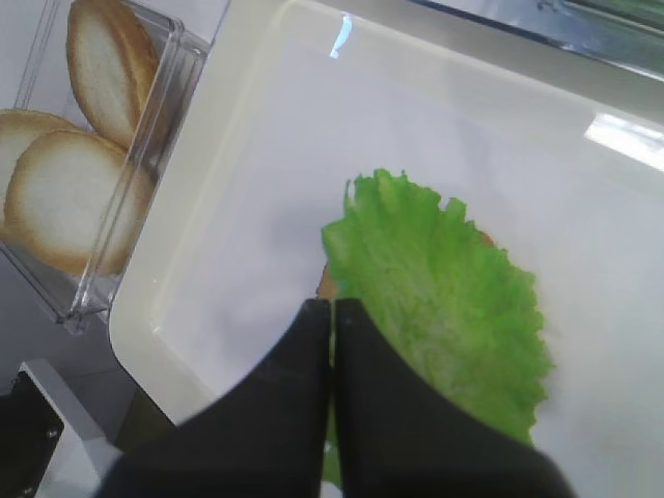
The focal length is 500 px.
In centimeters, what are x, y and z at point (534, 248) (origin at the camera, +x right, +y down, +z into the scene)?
(8.3, 0.6, 21.2)

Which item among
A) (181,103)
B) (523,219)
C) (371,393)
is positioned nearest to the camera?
(371,393)

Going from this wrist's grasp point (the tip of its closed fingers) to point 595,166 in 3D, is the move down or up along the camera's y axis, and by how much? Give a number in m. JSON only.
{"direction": "up", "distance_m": 0.052}

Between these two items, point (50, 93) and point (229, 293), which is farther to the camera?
point (50, 93)

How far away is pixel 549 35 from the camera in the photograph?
7.50 inches

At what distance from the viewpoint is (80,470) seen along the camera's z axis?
1.492 ft

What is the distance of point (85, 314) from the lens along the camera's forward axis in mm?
312

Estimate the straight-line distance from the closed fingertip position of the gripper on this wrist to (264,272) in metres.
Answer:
0.171

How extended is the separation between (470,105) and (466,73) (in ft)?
0.050

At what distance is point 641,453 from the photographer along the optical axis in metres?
0.188

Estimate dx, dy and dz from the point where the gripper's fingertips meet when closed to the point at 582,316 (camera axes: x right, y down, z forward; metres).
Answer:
(0.098, 0.008, 0.079)

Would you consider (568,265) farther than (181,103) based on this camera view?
No

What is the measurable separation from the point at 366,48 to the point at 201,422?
0.229 meters

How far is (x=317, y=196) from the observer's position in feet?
0.890

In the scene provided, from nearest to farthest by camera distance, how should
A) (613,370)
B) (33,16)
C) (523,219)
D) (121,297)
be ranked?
(613,370)
(523,219)
(121,297)
(33,16)

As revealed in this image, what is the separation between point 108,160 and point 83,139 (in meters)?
0.021

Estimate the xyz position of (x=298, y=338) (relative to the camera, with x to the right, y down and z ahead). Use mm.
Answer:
(-7, 20, 95)

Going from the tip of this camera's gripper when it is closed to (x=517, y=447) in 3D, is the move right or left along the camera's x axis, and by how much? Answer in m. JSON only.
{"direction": "right", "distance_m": 0.021}

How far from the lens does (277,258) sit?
284 mm

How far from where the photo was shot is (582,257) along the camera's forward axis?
7.96 inches

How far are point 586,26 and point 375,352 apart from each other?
0.481ft

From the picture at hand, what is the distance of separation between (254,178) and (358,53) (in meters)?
0.091

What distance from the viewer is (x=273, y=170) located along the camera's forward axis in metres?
0.288

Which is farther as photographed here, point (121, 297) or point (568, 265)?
point (121, 297)

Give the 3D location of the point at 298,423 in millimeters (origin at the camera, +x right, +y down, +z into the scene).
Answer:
(-5, 24, 65)

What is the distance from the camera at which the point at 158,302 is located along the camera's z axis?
1.095ft

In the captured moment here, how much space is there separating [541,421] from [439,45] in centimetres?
17.0
